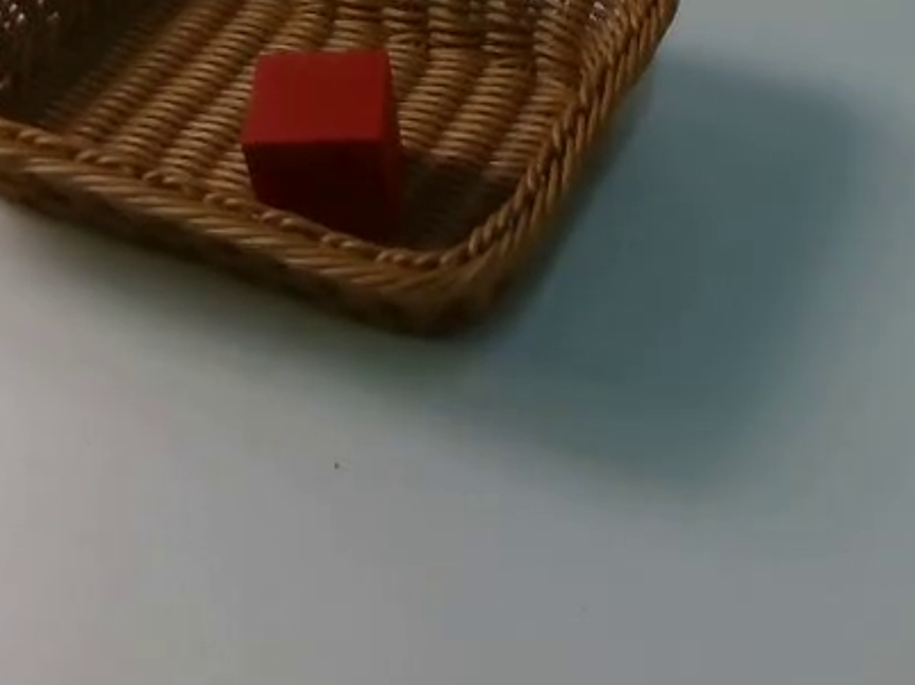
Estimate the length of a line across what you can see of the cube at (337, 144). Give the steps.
Actual size ≈ 5.7 cm
Opposite edges: (242, 144), (399, 144)
Size in the image = 399 - 242 = 157 px
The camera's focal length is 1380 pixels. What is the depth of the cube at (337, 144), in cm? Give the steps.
Distance from the camera = focal length · actual size / size in the image = 1380 · 5.7 / 157 = 50.1 cm
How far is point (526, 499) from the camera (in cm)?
46.3
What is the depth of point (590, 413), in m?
0.48
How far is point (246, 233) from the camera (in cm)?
46.5
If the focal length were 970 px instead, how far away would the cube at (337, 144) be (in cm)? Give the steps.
Distance from the camera = focal length · actual size / size in the image = 970 · 5.7 / 157 = 35.2 cm
